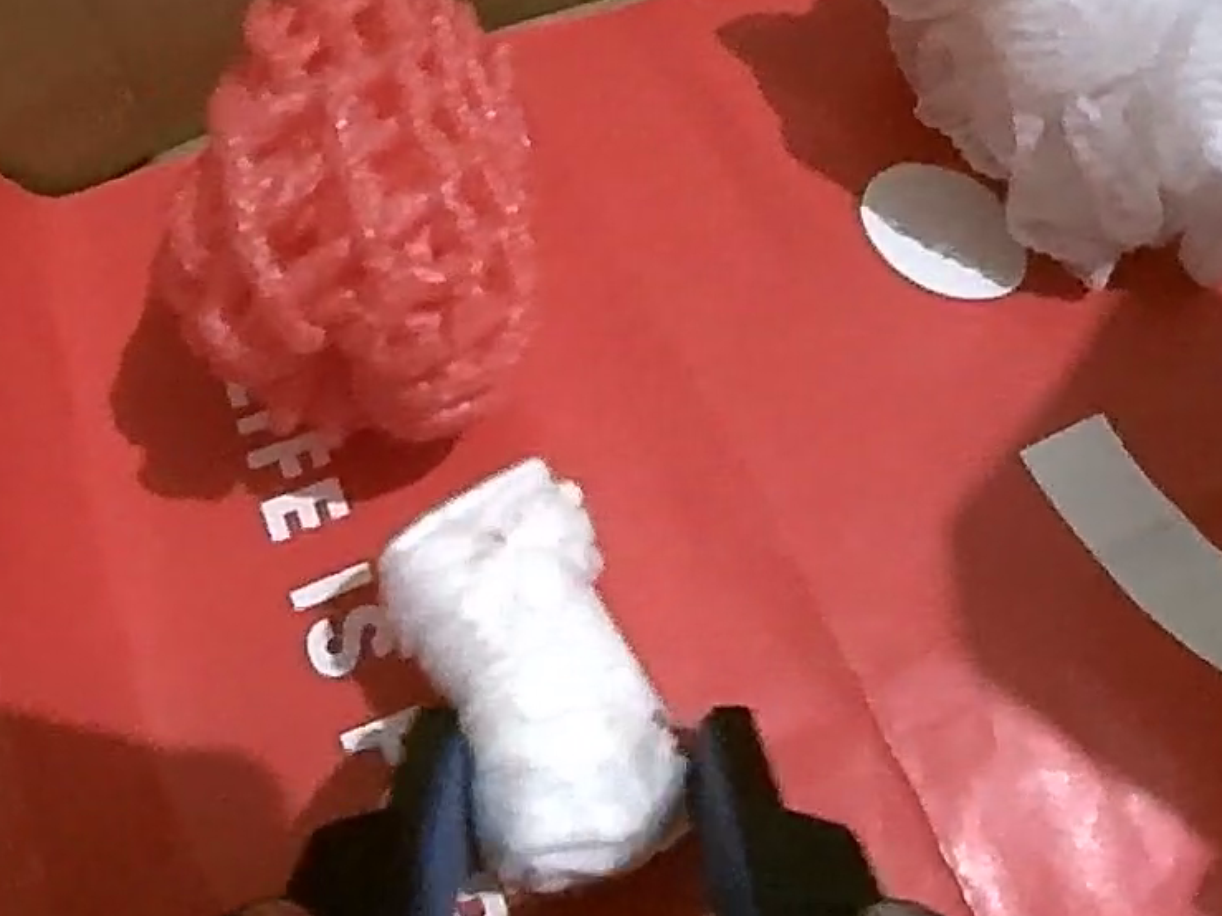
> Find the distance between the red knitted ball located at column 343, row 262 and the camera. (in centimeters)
10.5
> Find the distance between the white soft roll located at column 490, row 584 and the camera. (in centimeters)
12.2
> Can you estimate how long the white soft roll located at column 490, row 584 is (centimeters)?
5.0
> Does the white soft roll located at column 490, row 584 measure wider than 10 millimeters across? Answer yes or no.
Yes.
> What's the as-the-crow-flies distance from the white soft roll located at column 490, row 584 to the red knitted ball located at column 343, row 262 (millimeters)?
42
